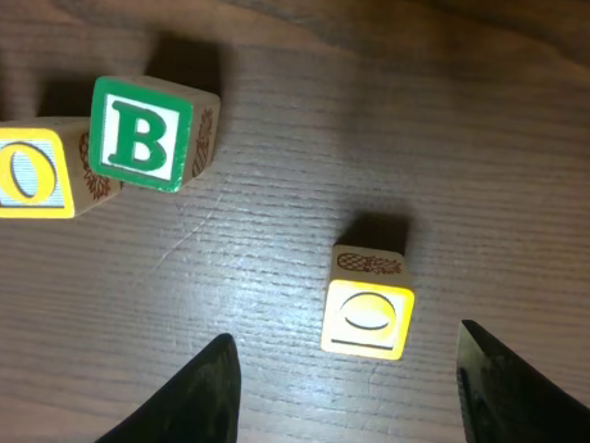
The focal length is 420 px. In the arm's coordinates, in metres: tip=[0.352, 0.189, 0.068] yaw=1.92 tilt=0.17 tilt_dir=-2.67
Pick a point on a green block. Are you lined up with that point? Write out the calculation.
Green block: pixel (153, 129)
Going straight down, the gripper lands at: (339, 276)
Offset right in the image ≈ -0.057 m
Offset up in the image ≈ 0.049 m
Image right, in the arm's axes = (cos(yaw), sin(yaw)) = (cos(1.92), sin(1.92)) = (-0.342, 0.940)
Image up, in the arm's axes = (-sin(yaw), cos(yaw)) = (-0.940, -0.342)
Move = offset right · image right + offset up · image up = -0.057 · (-0.342, 0.940) + 0.049 · (-0.940, -0.342) = (-0.027, -0.070) m
Goal = tip + move = (0.352, 0.189) + (-0.027, -0.070) = (0.325, 0.119) m
Distance to move = √((-0.027)² + (-0.070)²) = 0.075 m
Lined up (within 0.02 m)? 0.075 ≥ 0.02, so no
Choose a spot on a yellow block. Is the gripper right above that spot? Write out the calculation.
Yellow block: pixel (370, 308)
Going straight down, the gripper lands at: (339, 276)
Offset right in the image ≈ 0.011 m
Offset up in the image ≈ -0.011 m
Image right, in the arm's axes = (cos(yaw), sin(yaw)) = (cos(1.92), sin(1.92)) = (-0.342, 0.940)
Image up, in the arm's axes = (-sin(yaw), cos(yaw)) = (-0.940, -0.342)
Move = offset right · image right + offset up · image up = 0.011 · (-0.342, 0.940) + (-0.011) · (-0.940, -0.342) = (0.007, 0.014) m
Goal = tip + move = (0.352, 0.189) + (0.007, 0.014) = (0.359, 0.203) m
Distance to move = √(0.007² + 0.014²) = 0.016 m
Lined up (within 0.02 m)? 0.016 < 0.02, so yes
